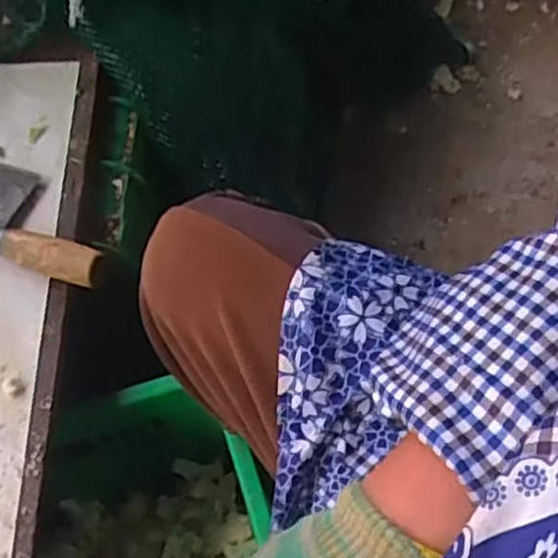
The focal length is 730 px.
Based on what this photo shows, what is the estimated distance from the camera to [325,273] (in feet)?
1.489

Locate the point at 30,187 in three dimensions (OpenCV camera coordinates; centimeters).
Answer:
(-21.7, -7.8, 65.9)

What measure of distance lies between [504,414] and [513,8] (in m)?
1.273

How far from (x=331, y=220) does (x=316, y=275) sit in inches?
23.05

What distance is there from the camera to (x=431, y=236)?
1110 millimetres

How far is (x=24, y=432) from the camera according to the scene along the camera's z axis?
1.774 ft

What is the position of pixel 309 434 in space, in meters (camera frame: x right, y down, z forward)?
(0.018, 0.092, 0.422)

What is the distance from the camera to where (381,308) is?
1.453ft

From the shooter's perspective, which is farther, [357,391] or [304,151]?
[304,151]

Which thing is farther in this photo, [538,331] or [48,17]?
[48,17]

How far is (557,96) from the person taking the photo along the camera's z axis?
1.272 metres

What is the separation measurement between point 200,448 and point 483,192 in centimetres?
65.5

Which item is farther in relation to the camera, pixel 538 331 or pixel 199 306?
pixel 199 306

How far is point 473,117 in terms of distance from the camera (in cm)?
125.2

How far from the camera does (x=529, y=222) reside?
1.107 metres

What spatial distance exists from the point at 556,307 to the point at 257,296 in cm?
19.1

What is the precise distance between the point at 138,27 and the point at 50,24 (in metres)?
0.080

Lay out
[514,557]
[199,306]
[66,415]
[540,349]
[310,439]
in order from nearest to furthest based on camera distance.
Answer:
[514,557] < [540,349] < [310,439] < [199,306] < [66,415]

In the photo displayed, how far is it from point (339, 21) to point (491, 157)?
0.363 meters

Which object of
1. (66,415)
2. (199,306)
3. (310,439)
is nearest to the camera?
(310,439)

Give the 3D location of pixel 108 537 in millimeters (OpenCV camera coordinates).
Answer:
(-174, 264, 731)

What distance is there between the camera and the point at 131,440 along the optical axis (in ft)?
2.189

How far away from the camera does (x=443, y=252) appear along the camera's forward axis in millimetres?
1109
